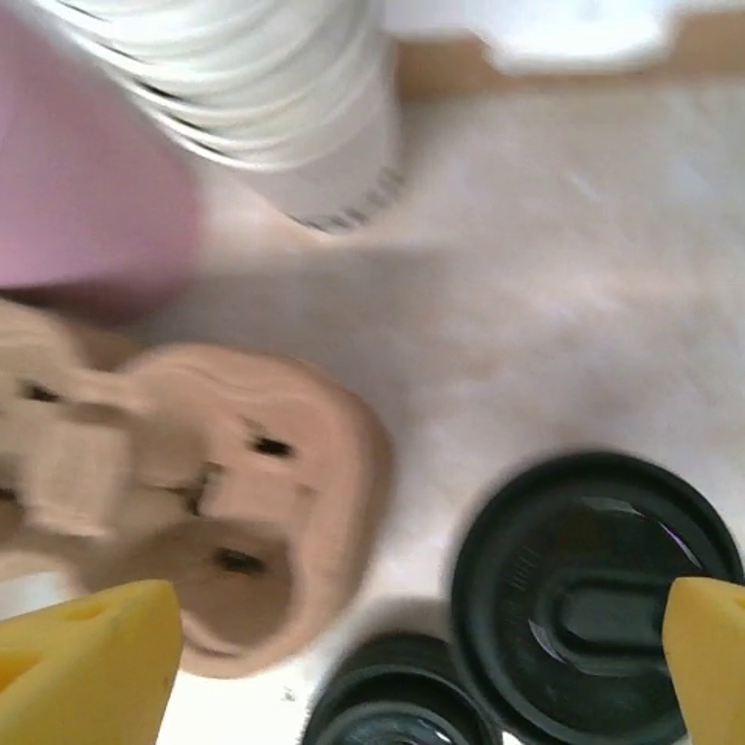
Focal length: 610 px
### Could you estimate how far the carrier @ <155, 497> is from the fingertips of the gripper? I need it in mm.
183

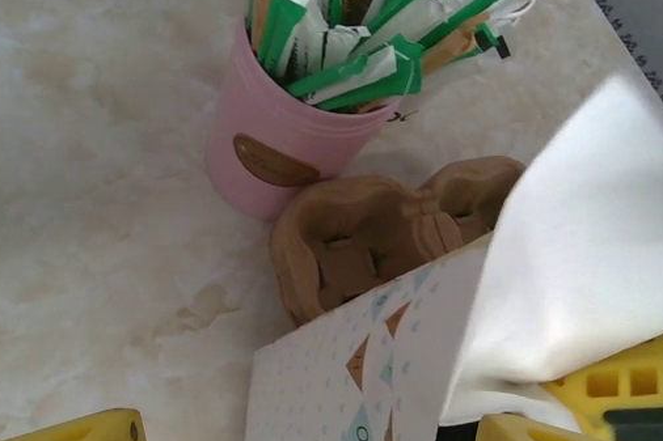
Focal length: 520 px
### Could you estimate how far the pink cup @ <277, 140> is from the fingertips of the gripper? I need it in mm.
227

